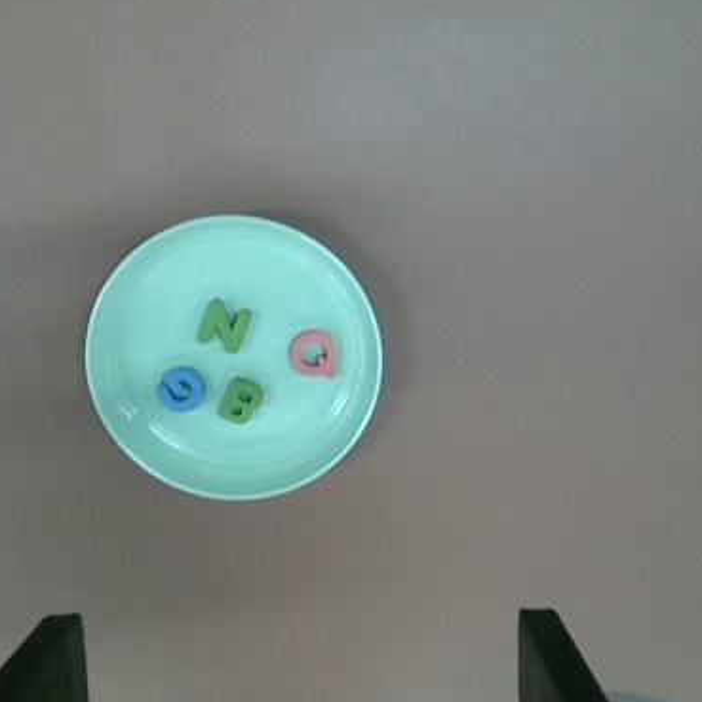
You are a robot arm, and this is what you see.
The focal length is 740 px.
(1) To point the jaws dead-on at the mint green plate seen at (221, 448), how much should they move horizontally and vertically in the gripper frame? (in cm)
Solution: left by 7.9 and down by 4.9
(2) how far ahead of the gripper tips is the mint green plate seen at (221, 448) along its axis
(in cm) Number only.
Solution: 36.6
